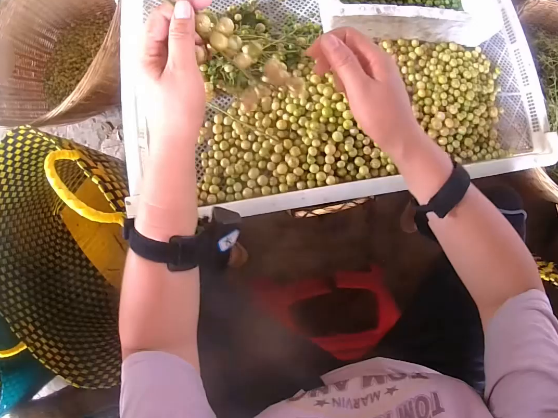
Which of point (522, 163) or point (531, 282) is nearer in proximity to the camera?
point (531, 282)

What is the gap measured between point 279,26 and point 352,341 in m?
0.612

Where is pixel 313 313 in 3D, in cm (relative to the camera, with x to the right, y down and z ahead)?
(8.9, 26.7, 78.8)

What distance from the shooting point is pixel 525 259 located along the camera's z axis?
10.01 inches

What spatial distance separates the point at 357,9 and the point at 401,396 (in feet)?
1.640

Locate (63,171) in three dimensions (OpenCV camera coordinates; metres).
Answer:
(-0.738, -0.121, 0.910)

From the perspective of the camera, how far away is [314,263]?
0.904 metres

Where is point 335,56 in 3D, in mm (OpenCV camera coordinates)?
(49, -130, 247)

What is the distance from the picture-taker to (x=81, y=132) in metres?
1.038

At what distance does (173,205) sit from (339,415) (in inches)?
9.73

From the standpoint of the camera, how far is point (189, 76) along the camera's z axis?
0.223 metres

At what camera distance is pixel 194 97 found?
234 mm

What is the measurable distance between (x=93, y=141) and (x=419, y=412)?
125.5 centimetres

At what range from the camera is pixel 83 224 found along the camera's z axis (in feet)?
3.286

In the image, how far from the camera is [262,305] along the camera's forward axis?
2.725ft

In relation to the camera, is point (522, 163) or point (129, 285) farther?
point (522, 163)

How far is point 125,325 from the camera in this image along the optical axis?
11.41 inches

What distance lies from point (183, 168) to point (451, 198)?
23.8 centimetres

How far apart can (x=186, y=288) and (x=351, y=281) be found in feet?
2.021

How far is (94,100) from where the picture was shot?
683mm
